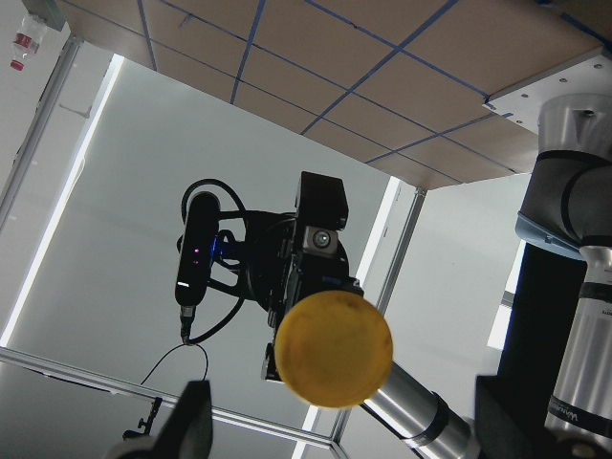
From the spot at (579, 138), how far is the spot at (298, 229)?
A) 17 cm B) 61 cm C) 33 cm D) 9 cm
B)
does the spot at (561, 153) exceed 100 cm in distance from the camera
A) No B) Yes
A)
Is the spot at (597, 101) in excess of 200 cm from the lens?
A) No B) Yes
A)
What's the z-distance of the spot at (256, 218) from the camera?
A) 7 cm B) 34 cm C) 16 cm
B)
In this picture, how far from the camera is the spot at (298, 229)?
A) 25 cm B) 52 cm
A)
The spot at (579, 138) — depth?
A) 67 cm B) 125 cm
A)
Compute the depth of the spot at (430, 152) in camera coordinates.
A) 184 cm B) 287 cm C) 448 cm D) 118 cm
D)
